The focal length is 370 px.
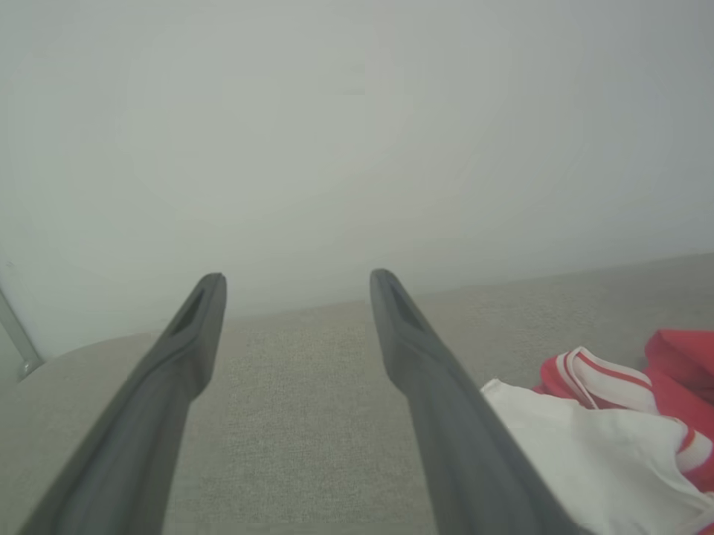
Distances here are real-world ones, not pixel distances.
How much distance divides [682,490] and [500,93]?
20.64 inches

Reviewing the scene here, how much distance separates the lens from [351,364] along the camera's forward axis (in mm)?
358

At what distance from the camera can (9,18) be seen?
0.421 m

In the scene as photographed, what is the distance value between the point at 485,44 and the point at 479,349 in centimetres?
43.0

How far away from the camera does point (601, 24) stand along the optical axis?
1.730ft

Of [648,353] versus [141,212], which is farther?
[141,212]

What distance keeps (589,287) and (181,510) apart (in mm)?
471

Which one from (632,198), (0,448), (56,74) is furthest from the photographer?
(632,198)

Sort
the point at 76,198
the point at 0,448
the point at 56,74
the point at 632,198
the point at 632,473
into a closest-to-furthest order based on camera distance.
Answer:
the point at 632,473 → the point at 0,448 → the point at 56,74 → the point at 76,198 → the point at 632,198

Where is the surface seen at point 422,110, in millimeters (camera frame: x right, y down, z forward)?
(98, -234, 546)

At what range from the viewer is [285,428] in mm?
293

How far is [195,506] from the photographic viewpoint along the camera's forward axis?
0.783 ft

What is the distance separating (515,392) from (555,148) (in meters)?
0.463

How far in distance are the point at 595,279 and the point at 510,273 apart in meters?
0.193

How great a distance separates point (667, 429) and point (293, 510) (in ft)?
0.698

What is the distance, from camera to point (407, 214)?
606 mm

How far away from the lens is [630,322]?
0.378m

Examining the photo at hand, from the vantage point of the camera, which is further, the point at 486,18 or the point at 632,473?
the point at 486,18

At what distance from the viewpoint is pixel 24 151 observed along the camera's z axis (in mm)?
491

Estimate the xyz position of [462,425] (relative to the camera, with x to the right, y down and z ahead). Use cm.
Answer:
(1.8, 2.6, 6.4)

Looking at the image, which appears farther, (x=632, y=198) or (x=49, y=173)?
(x=632, y=198)

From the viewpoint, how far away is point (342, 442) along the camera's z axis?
27.7 cm

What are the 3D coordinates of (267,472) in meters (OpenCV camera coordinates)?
(-0.064, 0.148, 0.259)
